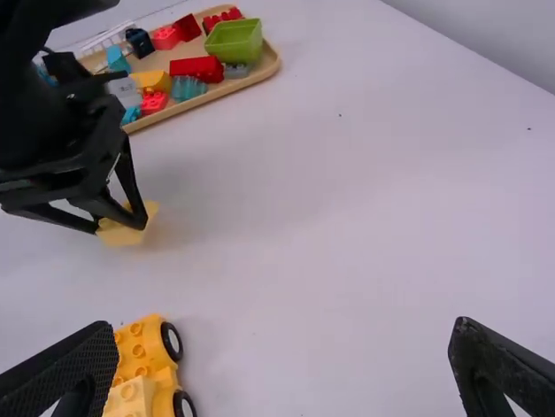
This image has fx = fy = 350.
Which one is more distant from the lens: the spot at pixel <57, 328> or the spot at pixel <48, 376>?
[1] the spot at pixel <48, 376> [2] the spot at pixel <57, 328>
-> 2
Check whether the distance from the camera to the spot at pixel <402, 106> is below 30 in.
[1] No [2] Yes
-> 2
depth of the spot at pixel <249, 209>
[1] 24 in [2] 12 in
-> 2
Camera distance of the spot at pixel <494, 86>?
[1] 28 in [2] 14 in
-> 2
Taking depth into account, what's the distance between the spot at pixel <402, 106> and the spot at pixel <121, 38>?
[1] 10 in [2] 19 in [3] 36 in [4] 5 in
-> 2
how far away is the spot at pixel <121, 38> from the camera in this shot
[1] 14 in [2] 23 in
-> 2
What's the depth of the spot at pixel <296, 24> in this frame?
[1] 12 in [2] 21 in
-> 2
